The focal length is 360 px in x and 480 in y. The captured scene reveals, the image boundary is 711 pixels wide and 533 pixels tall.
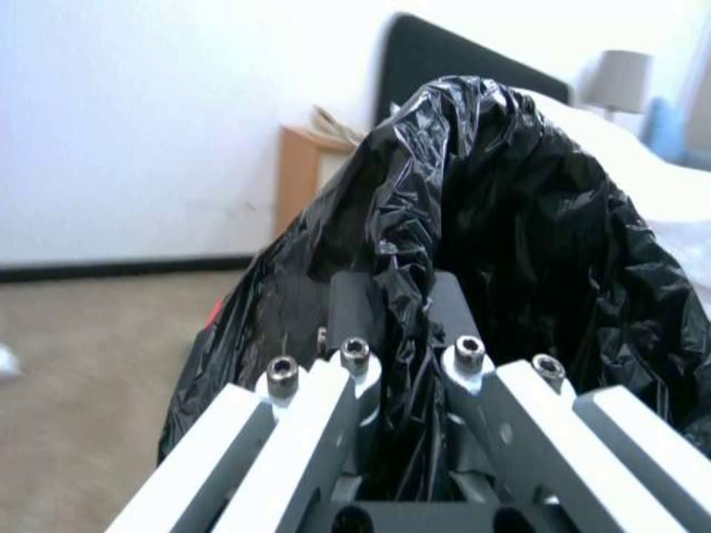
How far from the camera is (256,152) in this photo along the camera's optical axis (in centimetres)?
135.4

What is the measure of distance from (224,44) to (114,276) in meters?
0.688

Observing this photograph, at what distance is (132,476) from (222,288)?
659 millimetres

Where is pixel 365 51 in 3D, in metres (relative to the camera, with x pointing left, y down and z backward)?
(-0.045, -0.649, -1.483)

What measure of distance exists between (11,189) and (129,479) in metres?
0.801

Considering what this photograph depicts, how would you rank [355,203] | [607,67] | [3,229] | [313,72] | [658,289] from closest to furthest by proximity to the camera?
[355,203] < [658,289] < [3,229] < [313,72] < [607,67]

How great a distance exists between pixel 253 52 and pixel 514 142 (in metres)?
1.264

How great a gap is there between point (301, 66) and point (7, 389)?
110.9 cm

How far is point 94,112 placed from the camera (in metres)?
1.068

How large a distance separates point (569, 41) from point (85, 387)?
105.27 inches

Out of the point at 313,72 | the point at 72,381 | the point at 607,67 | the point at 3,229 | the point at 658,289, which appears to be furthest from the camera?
the point at 607,67

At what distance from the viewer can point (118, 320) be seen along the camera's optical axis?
1014 millimetres

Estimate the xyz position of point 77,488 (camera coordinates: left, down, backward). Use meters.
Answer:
(0.490, 0.302, -0.627)

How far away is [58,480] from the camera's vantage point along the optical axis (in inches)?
24.78

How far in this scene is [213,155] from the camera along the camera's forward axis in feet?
4.187

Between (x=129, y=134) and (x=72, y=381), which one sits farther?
(x=129, y=134)

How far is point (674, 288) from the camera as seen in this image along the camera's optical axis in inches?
7.47

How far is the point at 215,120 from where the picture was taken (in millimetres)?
1249

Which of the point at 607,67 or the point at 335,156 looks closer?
the point at 335,156

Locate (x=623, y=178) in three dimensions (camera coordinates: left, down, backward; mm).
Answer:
(-635, -147, -841)

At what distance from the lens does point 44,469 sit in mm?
641

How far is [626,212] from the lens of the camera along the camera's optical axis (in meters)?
0.192
